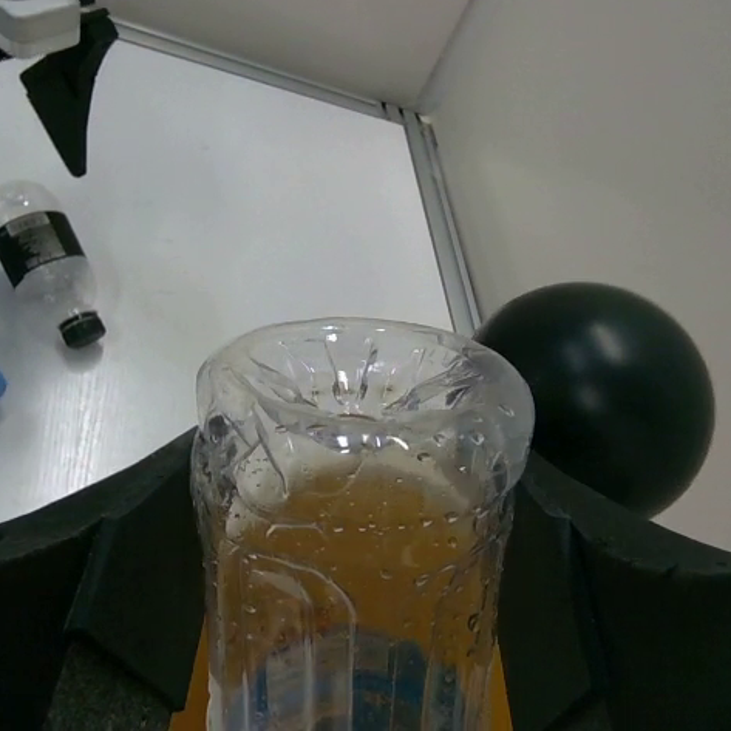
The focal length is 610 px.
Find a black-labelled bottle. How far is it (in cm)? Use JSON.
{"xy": [33, 237], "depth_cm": 46.4}
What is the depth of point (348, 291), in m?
0.662
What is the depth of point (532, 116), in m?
0.694
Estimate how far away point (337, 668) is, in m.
0.105
